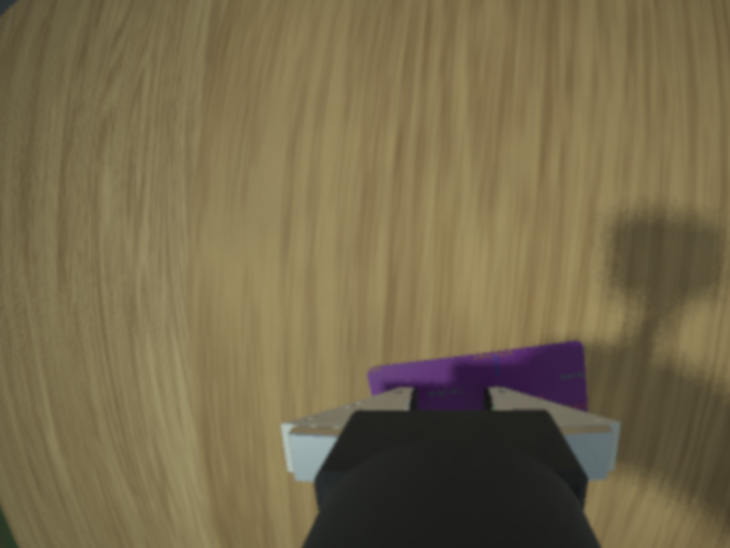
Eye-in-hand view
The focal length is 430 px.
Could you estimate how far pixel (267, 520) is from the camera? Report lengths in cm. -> 18.5 cm.
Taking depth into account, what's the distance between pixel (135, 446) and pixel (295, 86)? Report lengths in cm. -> 20.4 cm.
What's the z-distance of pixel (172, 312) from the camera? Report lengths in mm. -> 193 mm.
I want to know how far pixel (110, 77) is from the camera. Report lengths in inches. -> 8.0 in.
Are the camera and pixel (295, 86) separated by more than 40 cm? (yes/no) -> No.
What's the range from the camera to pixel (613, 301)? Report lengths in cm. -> 14.1 cm.
